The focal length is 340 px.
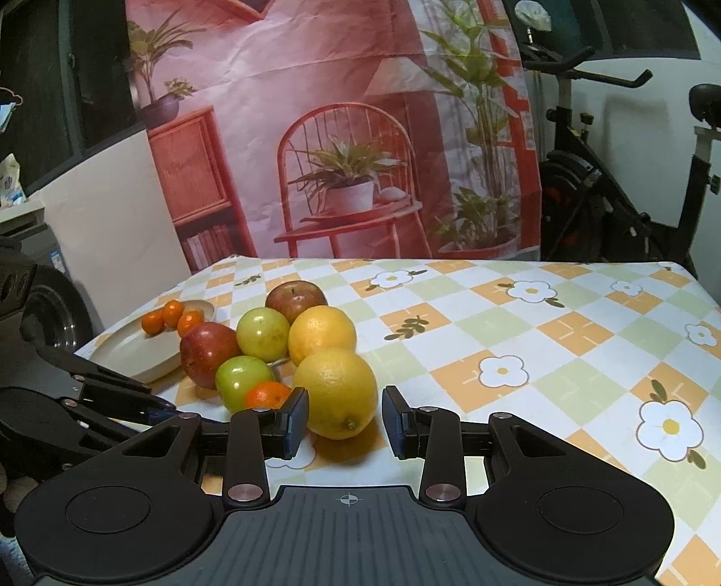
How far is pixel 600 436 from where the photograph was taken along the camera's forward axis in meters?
0.16

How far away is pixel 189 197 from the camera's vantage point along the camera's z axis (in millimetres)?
859

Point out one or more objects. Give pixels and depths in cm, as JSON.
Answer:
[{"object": "cream plate", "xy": [135, 352], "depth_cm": 40.0}, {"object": "exercise bike", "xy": [609, 199], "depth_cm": 84.6}]

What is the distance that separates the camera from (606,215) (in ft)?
2.97

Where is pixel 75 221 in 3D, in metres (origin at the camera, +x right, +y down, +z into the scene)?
(-1.134, -0.391, 1.023)

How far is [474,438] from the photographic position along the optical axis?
0.09 meters

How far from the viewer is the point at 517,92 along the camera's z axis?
2.952ft

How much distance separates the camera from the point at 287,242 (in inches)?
39.07

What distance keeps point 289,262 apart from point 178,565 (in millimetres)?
603

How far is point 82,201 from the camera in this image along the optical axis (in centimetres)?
100.3

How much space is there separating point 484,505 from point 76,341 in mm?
1460

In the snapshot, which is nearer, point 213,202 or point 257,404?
point 257,404

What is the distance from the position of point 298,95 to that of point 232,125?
0.21 meters

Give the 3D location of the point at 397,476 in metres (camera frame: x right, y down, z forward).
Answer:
(0.030, 0.096, 0.182)

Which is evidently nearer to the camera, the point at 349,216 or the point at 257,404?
the point at 257,404

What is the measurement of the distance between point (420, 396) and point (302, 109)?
895 mm

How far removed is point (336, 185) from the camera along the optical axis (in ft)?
3.12

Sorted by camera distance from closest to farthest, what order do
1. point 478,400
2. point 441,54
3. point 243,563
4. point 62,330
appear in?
point 243,563 → point 478,400 → point 441,54 → point 62,330
